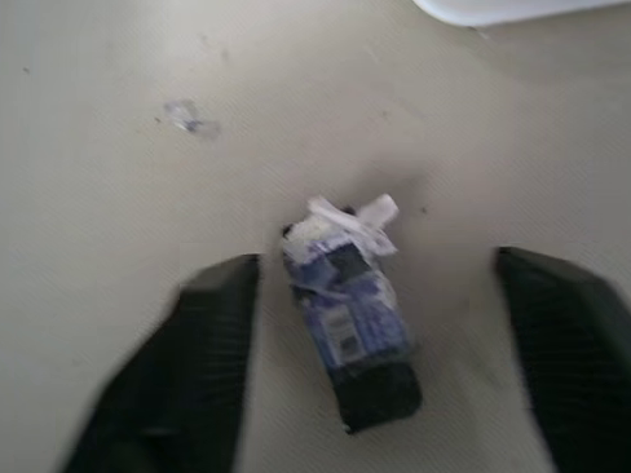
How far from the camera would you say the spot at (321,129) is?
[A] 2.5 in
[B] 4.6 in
B
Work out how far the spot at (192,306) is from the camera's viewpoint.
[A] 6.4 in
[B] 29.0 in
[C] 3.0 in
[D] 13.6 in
C
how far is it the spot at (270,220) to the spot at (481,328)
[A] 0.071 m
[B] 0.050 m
B
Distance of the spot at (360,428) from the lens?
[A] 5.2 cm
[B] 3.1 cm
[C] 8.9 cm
C
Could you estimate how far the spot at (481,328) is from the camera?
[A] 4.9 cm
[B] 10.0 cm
B
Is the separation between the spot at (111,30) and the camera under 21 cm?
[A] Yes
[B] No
A
